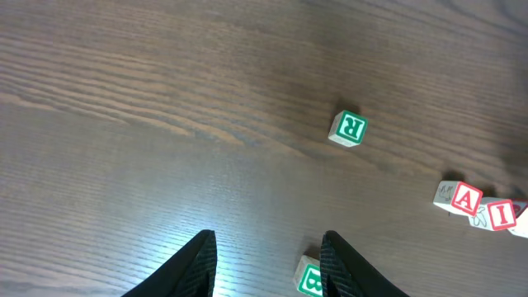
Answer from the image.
### does the tool need to go right to center on the number block at (457, 196)
Answer yes or no.
Yes.

### What depth does the camera see the number block at (457, 196) at? No need to be exact.
I'd say 29cm.

